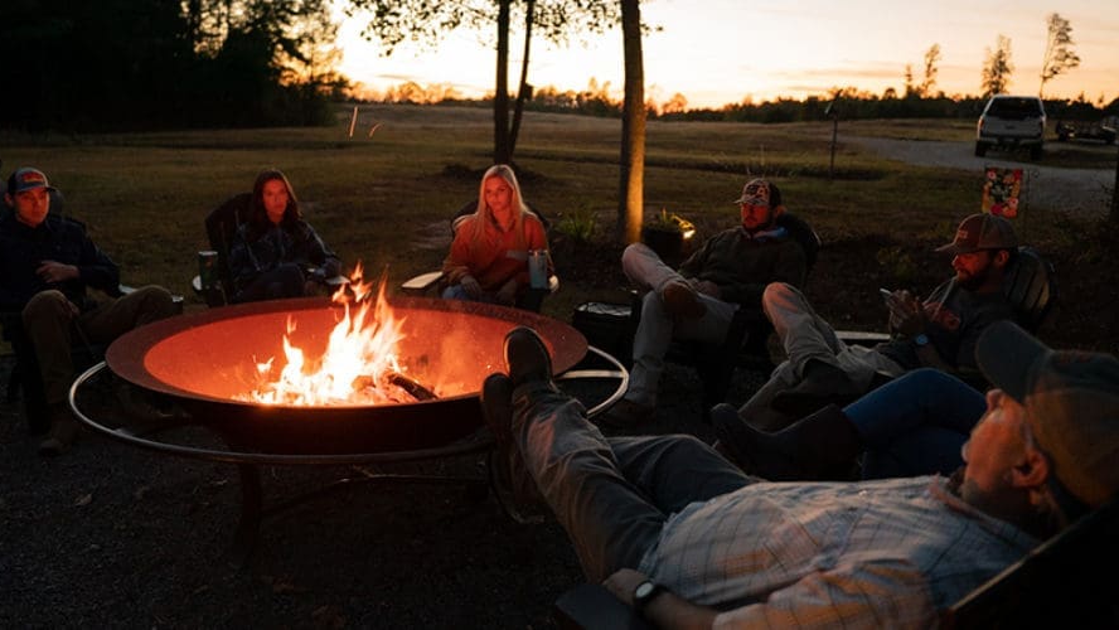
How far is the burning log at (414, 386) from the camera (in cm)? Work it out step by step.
Edge pixels: (387, 375), (434, 400)
Physical size ≈ 19.5 cm
Size in the image = √((434 - 387)² + (400 - 375)²) = 53 px
Focal length ≈ 940 px
Depth = focal length × physical size / size in the image = 940 × 19.5 / 53 = 345.8 cm
